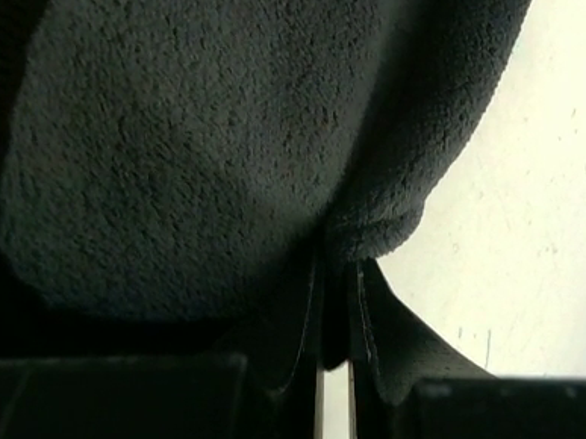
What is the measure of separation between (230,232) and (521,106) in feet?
0.590

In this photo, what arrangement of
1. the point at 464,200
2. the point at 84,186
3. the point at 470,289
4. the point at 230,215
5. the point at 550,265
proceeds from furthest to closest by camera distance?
the point at 550,265, the point at 470,289, the point at 464,200, the point at 230,215, the point at 84,186

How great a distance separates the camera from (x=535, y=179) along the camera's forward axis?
0.283 metres

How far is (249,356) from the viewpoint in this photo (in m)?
0.082

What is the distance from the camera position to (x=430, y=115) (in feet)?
0.430

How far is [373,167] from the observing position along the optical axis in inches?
5.24

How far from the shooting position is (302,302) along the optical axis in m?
0.104

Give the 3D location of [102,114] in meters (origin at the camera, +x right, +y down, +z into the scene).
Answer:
(-0.027, -0.015, 0.085)

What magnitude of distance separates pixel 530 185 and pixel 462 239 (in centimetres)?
7.2

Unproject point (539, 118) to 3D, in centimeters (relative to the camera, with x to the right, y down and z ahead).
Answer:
(11.5, -4.7, 26.8)

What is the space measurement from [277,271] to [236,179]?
0.025 metres

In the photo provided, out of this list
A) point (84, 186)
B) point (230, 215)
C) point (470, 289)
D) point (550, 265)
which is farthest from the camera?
point (550, 265)

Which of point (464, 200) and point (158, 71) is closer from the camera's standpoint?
point (158, 71)

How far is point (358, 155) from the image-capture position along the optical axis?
0.441 ft

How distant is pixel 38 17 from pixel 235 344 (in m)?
0.050

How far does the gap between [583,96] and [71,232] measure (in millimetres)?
304

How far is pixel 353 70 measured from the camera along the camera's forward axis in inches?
4.87

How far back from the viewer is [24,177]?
77 millimetres

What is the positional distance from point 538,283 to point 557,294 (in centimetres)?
5.2

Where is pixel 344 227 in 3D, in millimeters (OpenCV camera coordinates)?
(12, 2, 134)

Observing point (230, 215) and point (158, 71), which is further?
point (230, 215)

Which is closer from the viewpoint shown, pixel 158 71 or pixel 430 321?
pixel 158 71

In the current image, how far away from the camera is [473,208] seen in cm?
23.2
